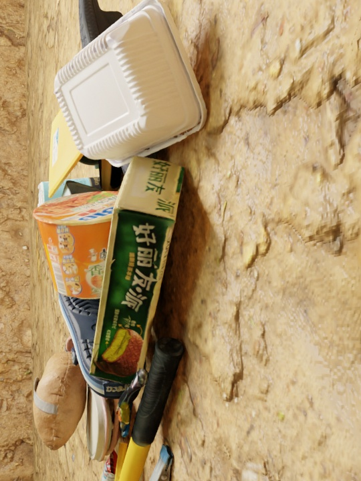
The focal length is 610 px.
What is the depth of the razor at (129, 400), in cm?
69.4
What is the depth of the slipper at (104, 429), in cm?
96.3
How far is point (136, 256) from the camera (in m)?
0.65
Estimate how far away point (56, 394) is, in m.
0.94
